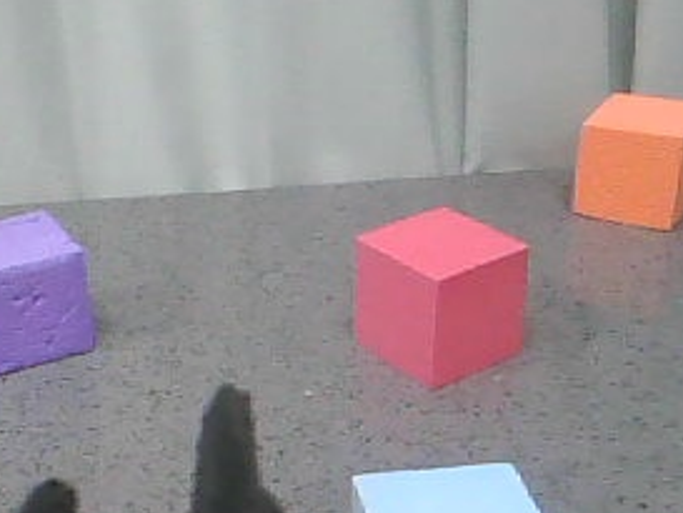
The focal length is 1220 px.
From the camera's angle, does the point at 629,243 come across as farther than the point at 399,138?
No

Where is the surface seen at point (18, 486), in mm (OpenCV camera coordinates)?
(-143, 103, 533)

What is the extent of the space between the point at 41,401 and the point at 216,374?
9.0 centimetres

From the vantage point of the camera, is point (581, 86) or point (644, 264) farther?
point (581, 86)

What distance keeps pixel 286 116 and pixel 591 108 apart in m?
0.20

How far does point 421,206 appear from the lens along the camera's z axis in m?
0.81

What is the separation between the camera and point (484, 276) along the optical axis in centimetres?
60.2

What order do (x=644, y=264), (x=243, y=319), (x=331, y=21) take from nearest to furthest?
1. (x=243, y=319)
2. (x=644, y=264)
3. (x=331, y=21)

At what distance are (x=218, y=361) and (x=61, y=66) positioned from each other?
260mm

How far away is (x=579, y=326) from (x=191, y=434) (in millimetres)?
221

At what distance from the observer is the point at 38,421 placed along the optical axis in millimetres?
578

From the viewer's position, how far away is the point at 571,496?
53.8 centimetres

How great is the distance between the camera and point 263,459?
556 millimetres

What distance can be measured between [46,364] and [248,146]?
25.5 cm

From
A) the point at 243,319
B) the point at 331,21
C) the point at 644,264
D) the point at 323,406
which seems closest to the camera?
the point at 323,406

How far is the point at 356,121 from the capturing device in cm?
82.8

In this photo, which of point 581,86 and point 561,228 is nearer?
point 561,228

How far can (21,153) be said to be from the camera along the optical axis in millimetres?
800

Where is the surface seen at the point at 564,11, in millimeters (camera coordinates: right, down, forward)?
(138, -154, 811)

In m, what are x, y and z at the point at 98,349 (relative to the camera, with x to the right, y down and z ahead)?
(-0.129, 0.049, 0.642)

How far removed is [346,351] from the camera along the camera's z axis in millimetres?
643

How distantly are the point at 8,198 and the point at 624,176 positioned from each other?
0.39 meters

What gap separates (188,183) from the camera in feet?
2.72
